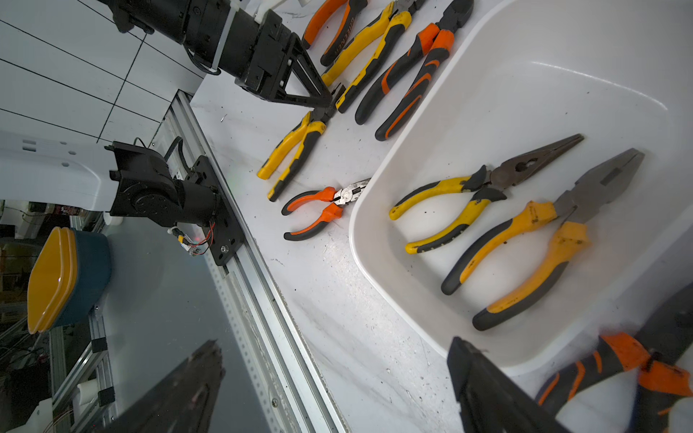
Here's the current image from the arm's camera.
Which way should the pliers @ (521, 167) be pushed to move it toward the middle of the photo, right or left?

left

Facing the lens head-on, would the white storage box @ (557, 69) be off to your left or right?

left

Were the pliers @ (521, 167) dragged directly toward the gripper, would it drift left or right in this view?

left

